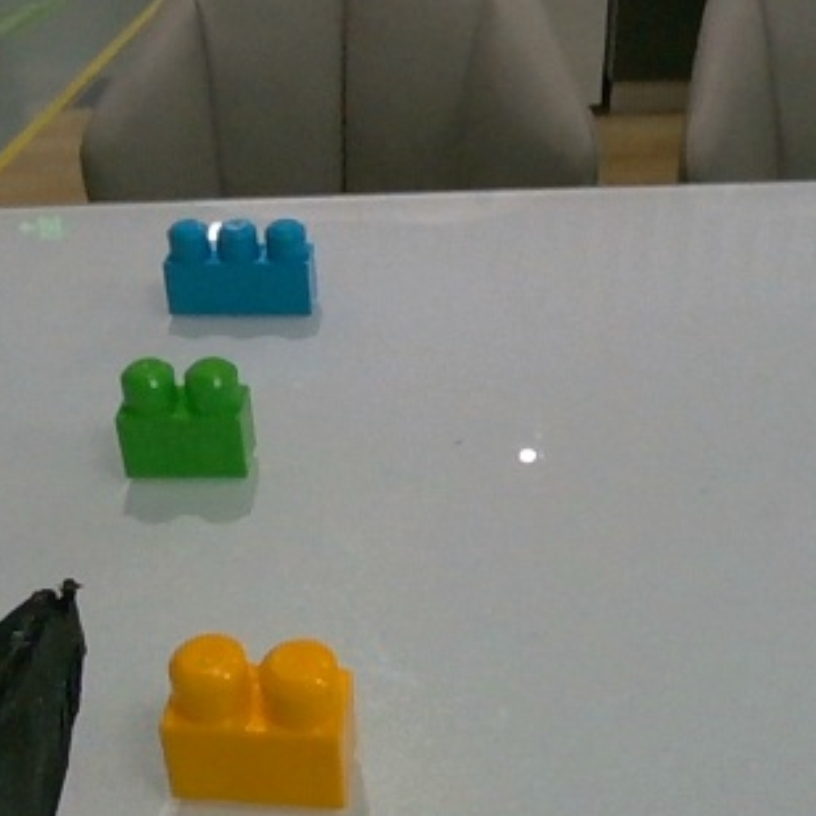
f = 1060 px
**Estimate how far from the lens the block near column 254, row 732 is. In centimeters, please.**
35.7 centimeters

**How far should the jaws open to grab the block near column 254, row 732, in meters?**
0.064 meters

